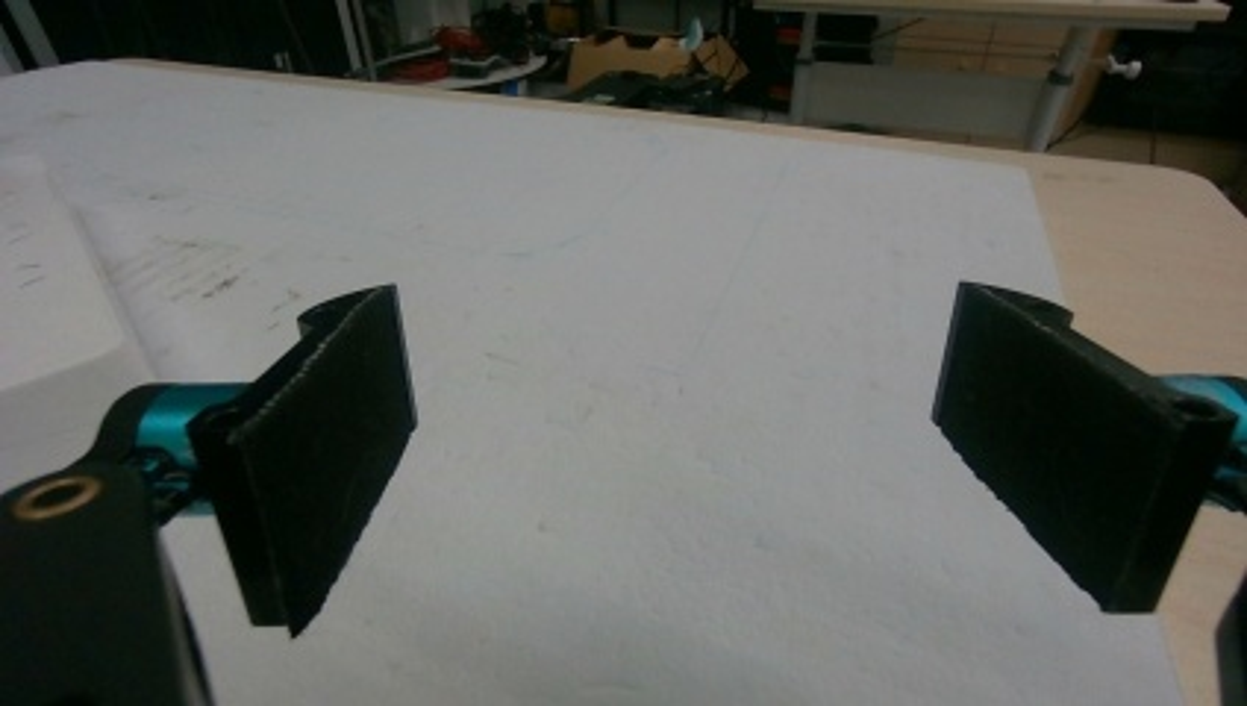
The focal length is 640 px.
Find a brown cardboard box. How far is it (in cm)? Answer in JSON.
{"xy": [639, 51], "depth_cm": 236.0}
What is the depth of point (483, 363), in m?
0.214
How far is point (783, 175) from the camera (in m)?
0.350
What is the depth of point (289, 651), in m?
0.134
